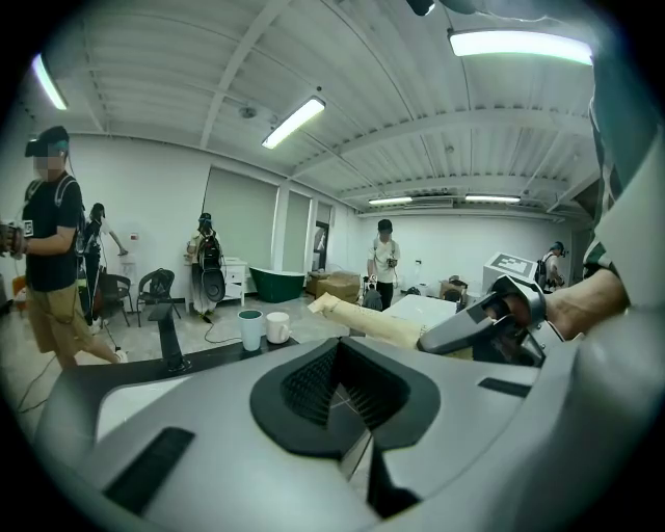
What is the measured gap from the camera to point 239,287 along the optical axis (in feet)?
8.114

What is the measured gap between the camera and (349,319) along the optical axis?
20.1cm

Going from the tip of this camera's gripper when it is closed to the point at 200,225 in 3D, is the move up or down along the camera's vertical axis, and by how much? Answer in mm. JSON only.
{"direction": "up", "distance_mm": 593}

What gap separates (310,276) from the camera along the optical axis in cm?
371.1

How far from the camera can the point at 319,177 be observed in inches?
140.43

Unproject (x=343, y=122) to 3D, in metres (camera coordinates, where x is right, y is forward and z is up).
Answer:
(0.123, 1.743, 1.969)

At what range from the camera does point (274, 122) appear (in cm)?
172.7

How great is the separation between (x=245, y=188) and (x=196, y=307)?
2460mm

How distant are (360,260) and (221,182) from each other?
182.04 inches

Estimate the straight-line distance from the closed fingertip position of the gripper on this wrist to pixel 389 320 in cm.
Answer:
9.8

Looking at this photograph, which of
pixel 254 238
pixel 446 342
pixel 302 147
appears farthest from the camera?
pixel 254 238

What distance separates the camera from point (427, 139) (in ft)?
5.836

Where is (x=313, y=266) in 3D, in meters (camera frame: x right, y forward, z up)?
(-0.639, 4.685, -0.093)

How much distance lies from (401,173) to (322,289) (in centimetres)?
300.5

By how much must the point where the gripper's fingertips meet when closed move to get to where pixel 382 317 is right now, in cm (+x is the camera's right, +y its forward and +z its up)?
(5.4, 8.1, -1.6)

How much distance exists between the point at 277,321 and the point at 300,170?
331.3 centimetres

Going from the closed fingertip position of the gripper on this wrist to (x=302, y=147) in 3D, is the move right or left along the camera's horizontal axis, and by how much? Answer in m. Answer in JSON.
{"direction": "left", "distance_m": 0.573}

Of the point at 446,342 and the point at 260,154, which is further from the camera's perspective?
the point at 260,154

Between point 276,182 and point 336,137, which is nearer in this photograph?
point 336,137

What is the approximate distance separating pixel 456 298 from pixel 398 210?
297.8 cm

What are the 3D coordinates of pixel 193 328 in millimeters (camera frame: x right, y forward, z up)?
(-1789, 1514, -835)

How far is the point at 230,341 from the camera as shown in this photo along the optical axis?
149.5 centimetres

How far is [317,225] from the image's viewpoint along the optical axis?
15.037ft

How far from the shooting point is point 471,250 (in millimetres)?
3442

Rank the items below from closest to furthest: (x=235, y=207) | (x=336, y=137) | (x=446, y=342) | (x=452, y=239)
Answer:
(x=446, y=342) < (x=336, y=137) < (x=235, y=207) < (x=452, y=239)

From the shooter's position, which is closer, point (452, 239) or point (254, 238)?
point (254, 238)

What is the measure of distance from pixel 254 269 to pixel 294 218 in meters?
1.744
